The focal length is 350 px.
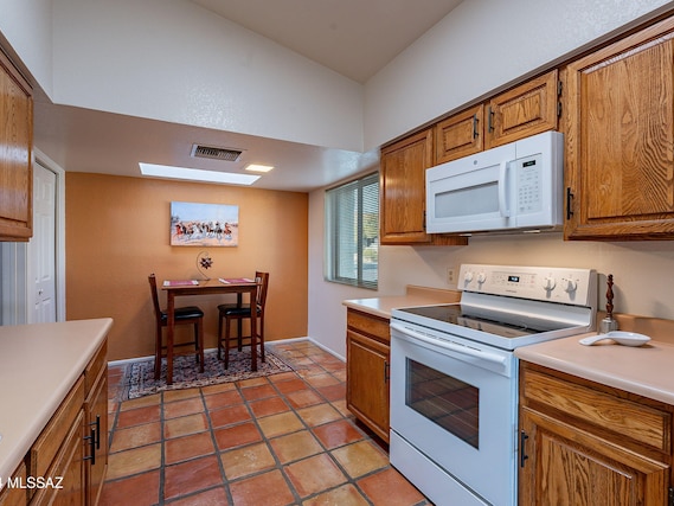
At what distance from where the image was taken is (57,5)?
1.92 metres

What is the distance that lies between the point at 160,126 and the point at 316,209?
98.8 inches

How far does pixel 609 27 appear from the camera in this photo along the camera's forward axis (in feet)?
4.51

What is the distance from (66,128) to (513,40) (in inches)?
109

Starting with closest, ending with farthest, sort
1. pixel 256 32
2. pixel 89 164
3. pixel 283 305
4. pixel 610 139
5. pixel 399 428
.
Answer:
1. pixel 610 139
2. pixel 399 428
3. pixel 256 32
4. pixel 89 164
5. pixel 283 305

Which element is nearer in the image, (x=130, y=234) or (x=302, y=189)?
(x=130, y=234)

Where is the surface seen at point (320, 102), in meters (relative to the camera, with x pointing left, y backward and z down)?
(0.13, -2.73, -1.17)

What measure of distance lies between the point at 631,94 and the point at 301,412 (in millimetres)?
2728

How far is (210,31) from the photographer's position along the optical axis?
232 centimetres

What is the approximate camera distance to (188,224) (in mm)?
4134

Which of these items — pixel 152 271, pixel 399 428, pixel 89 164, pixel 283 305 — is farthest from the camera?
pixel 283 305

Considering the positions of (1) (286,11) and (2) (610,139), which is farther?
(1) (286,11)

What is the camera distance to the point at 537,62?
1629 mm

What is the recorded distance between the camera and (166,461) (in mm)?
2142

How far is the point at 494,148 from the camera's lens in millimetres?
1812

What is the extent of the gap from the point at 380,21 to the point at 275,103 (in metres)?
0.88

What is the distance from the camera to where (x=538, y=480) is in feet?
4.34

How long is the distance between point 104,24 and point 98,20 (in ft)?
0.10

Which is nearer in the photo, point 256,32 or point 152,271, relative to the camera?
point 256,32

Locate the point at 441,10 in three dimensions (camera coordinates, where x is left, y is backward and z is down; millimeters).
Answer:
(-627, -2104, -1461)

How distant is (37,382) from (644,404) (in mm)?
1839

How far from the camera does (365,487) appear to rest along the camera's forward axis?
1.91 m

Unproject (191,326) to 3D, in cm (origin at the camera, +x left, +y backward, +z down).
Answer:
(171, -412, 86)
